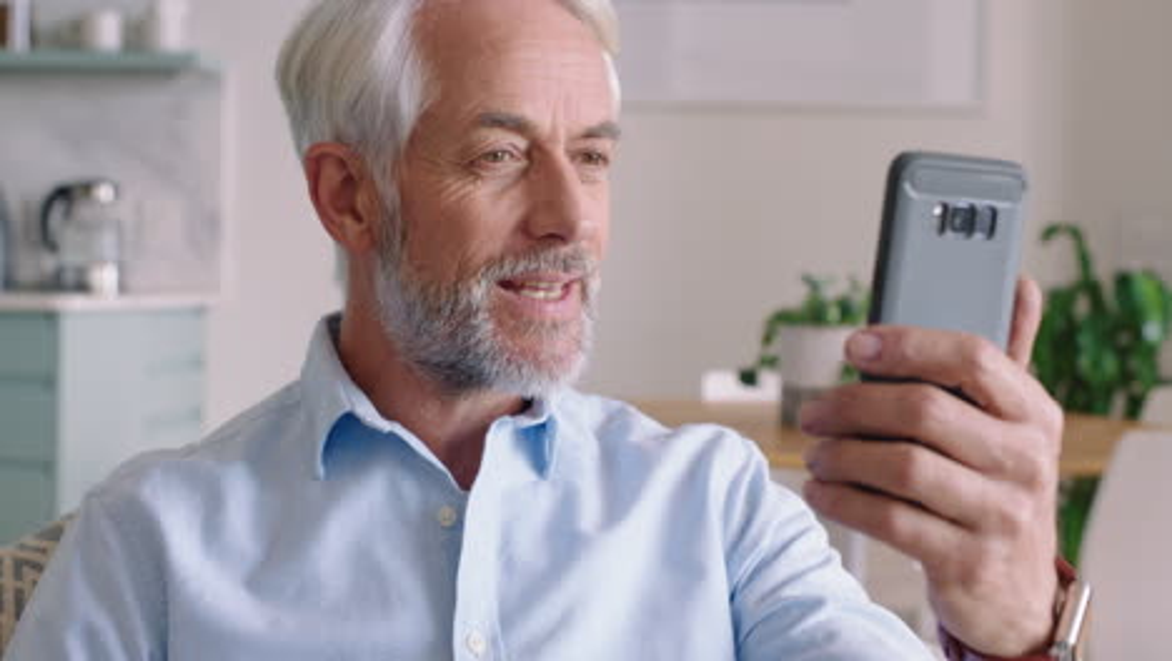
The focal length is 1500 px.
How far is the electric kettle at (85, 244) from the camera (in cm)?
372.5
